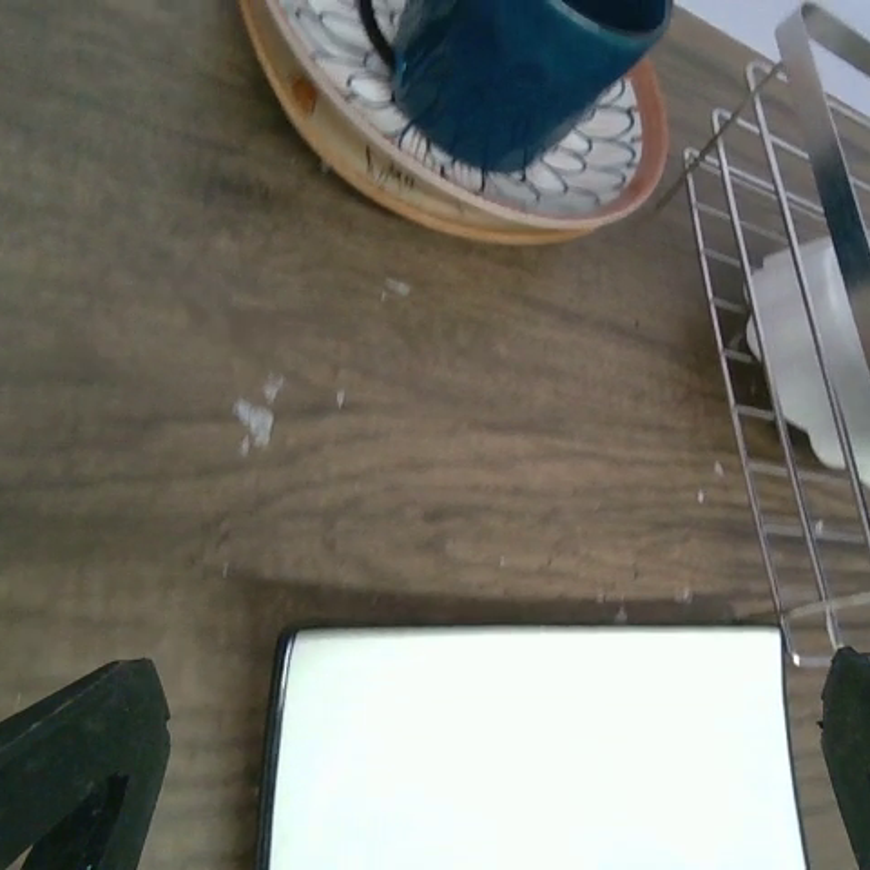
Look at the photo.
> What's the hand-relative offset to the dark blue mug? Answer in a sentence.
0.1cm right, 8.4cm up and 22.6cm forward to get there.
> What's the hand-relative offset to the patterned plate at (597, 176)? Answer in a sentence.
5.0cm right, 4.4cm up and 28.5cm forward to get there.
